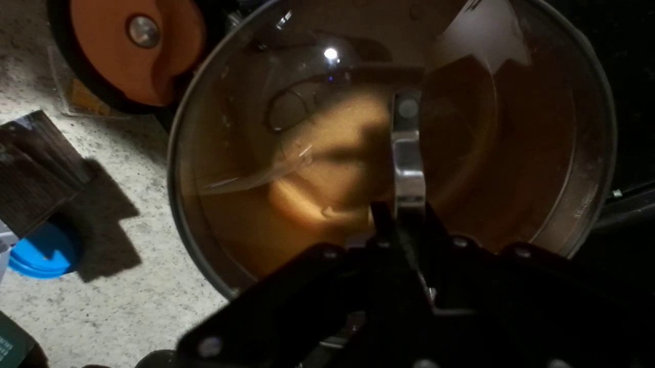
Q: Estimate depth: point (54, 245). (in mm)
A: Looks like 430 millimeters.
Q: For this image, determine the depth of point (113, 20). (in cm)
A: 14.5 centimeters or so.
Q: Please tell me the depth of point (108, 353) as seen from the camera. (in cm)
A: Roughly 53.0 centimeters.
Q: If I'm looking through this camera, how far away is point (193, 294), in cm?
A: About 47.8 centimeters from the camera.
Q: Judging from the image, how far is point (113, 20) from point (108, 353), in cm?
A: They're about 54.1 centimeters apart.
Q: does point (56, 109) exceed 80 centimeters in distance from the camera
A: No.
